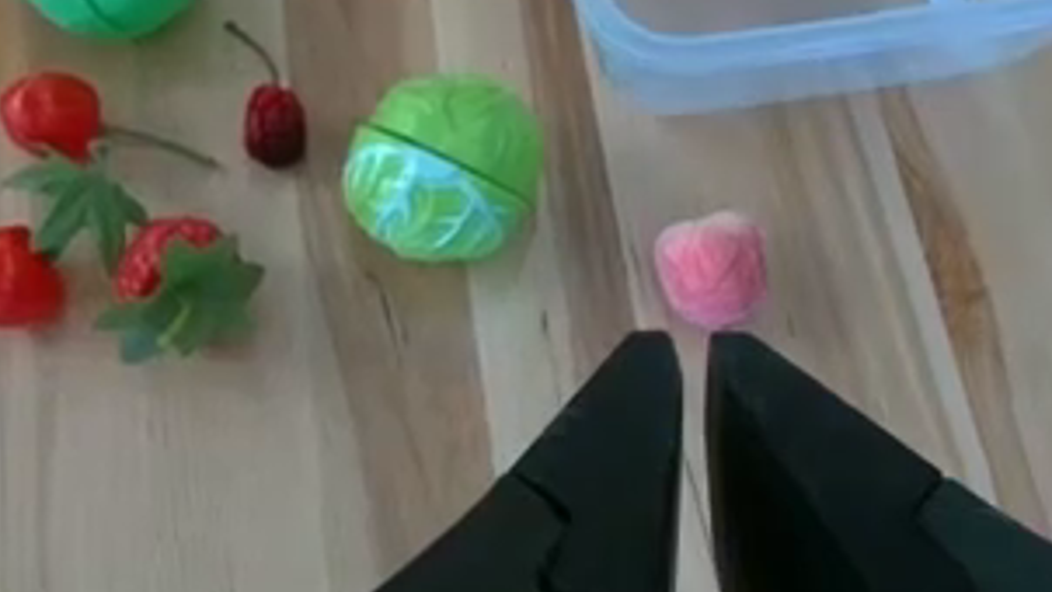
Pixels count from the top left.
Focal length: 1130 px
The round red fruit located at [8, 283] is at a depth of 284 mm.
A grasp on the strawberry located at [186, 283] requires a jaw opening of about 35 mm.
